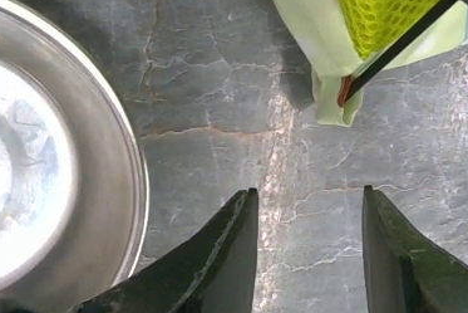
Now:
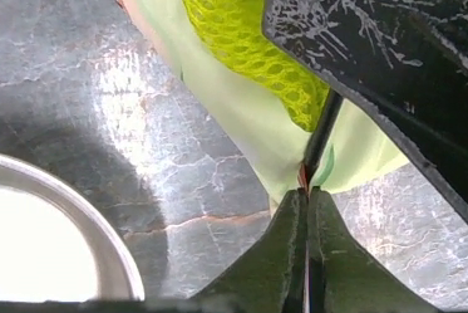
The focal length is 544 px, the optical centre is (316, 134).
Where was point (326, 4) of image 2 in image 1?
moved
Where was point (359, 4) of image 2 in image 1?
moved
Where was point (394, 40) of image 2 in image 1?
moved
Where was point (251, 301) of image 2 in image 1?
on the gripper
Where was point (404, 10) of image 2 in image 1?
moved
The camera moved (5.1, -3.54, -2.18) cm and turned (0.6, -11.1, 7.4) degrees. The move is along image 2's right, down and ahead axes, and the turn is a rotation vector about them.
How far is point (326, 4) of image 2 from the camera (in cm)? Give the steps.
In image 1: it moved, so can't triangulate
Depth by eye ≈ 9.5 cm
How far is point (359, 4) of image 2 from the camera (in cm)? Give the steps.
In image 1: it moved, so can't triangulate
Depth by eye ≈ 9.0 cm
